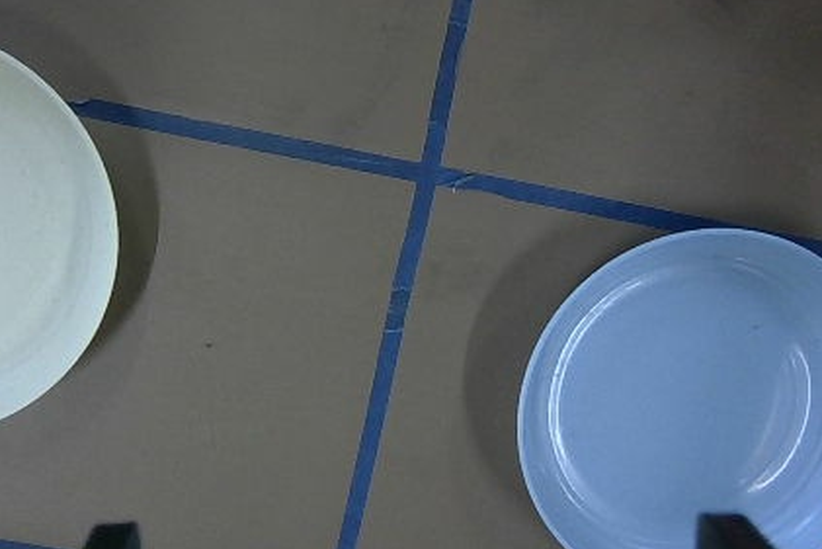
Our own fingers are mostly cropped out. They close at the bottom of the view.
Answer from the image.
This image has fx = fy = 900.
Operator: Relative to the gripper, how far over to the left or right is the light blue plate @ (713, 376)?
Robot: Looks like 19 cm to the right.
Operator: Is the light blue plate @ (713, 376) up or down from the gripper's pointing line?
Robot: It's down.
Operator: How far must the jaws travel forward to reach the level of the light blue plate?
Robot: The light blue plate: 32 cm.
